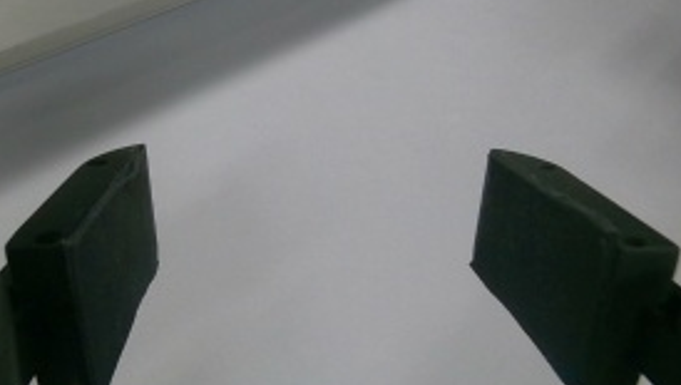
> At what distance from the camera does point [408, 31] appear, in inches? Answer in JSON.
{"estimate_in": 12}
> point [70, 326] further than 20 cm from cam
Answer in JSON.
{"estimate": false}
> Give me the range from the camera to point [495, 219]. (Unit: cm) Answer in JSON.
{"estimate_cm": 11}
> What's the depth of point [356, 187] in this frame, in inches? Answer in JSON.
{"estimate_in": 9}
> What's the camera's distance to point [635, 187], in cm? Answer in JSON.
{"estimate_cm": 29}
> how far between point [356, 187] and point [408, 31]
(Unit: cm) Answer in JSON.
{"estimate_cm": 11}
